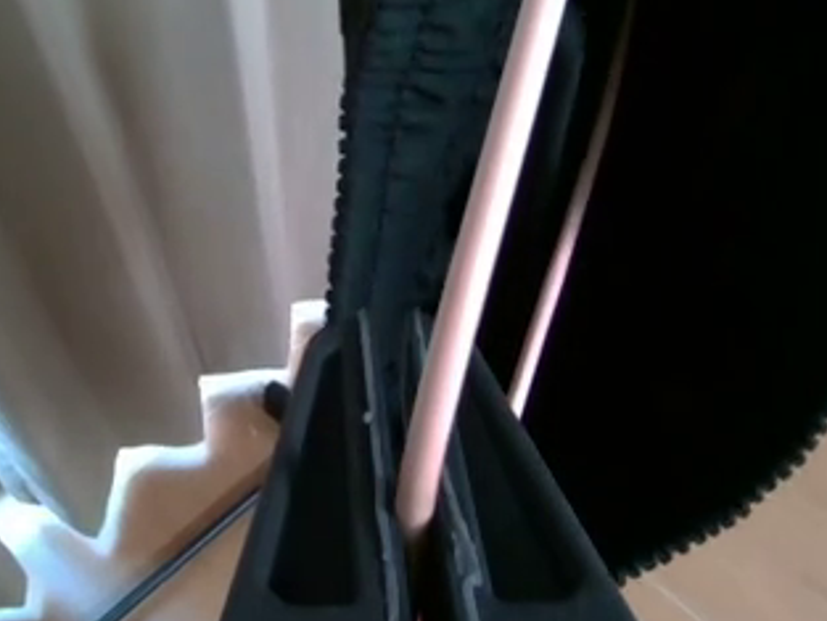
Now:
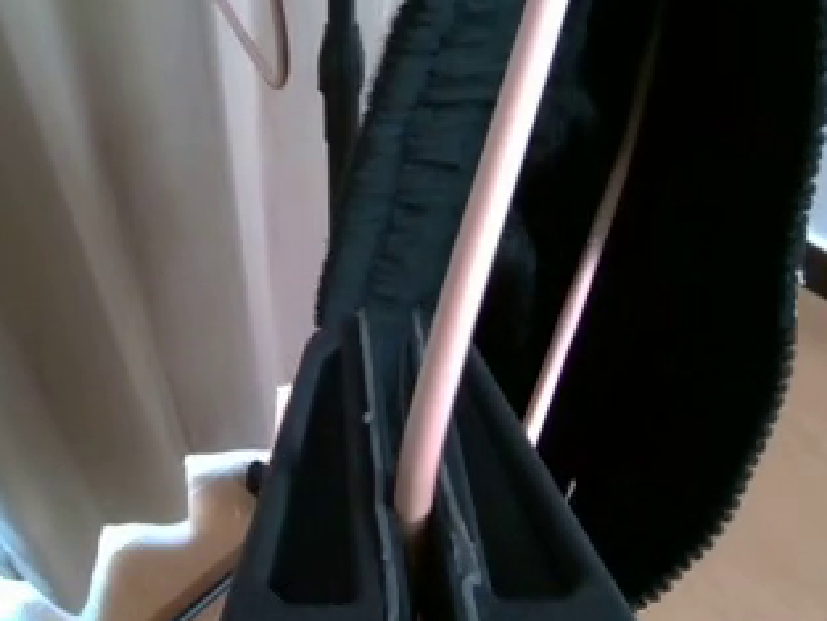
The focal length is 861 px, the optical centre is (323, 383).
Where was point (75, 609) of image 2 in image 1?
[92, 532]
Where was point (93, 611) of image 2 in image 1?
[112, 534]
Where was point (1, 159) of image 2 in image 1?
out of view
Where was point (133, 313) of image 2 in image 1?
[141, 229]
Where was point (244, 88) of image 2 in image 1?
out of view
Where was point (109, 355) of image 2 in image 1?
[117, 274]
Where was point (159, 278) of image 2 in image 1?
[167, 192]
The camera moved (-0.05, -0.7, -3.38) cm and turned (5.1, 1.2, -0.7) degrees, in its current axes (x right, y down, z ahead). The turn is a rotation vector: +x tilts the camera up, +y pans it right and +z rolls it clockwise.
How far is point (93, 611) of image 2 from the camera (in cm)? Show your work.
In image 1: (112, 534)
Lens distortion: small
Without the rotation = (112, 534) rotated by (-5.1, -1.2, 0.7) degrees = (86, 613)
Shift in x = 86 − 93 = -7 px, too small to triangulate
Estimated depth ≈ 119.9 cm
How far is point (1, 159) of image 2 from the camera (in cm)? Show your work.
In image 1: out of view, so can't triangulate
Estimated depth ≈ 72.1 cm
